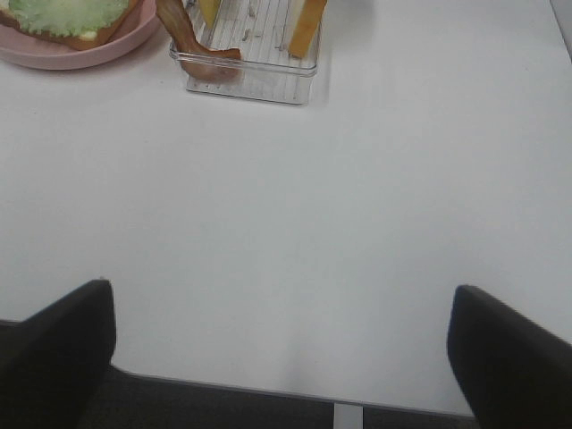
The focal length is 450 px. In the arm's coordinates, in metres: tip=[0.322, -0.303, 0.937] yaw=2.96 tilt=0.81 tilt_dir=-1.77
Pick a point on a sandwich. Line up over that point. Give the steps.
Sandwich: pixel (80, 24)
Spot straight below the gripper: (273, 372)
Gap right in the picture ≈ -0.184 m
Gap up in the picture ≈ 0.311 m
Picture right, in the arm's axes = (cos(yaw), sin(yaw)) = (cos(2.96), sin(2.96)) = (-0.984, 0.181)
Picture up, in the arm's axes = (-sin(yaw), cos(yaw)) = (-0.181, -0.984)
Move = gap right × picture right + gap up × picture up = -0.184 × (-0.984, 0.181) + 0.311 × (-0.181, -0.984) = (0.125, -0.339) m
New position = tip + move = (0.322, -0.303) + (0.125, -0.339) = (0.447, -0.642) m
Distance to move = √(0.125² + (-0.339)²) = 0.361 m
Lined up before the move (within 0.02 m)? 0.361 ≥ 0.02, so no
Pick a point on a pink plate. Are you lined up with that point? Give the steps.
Pink plate: pixel (22, 49)
Spot straight below the gripper: (273, 372)
Gap right in the picture ≈ -0.243 m
Gap up in the picture ≈ 0.295 m
Picture right, in the arm's axes = (cos(yaw), sin(yaw)) = (cos(2.96), sin(2.96)) = (-0.984, 0.181)
Picture up, in the arm's axes = (-sin(yaw), cos(yaw)) = (-0.181, -0.984)
Move = gap right × picture right + gap up × picture up = -0.243 × (-0.984, 0.181) + 0.295 × (-0.181, -0.984) = (0.186, -0.334) m
New position = tip + move = (0.322, -0.303) + (0.186, -0.334) = (0.508, -0.637) m
Distance to move = √(0.186² + (-0.334)²) = 0.382 m
Lined up (within 0.02 m)? 0.382 ≥ 0.02, so no
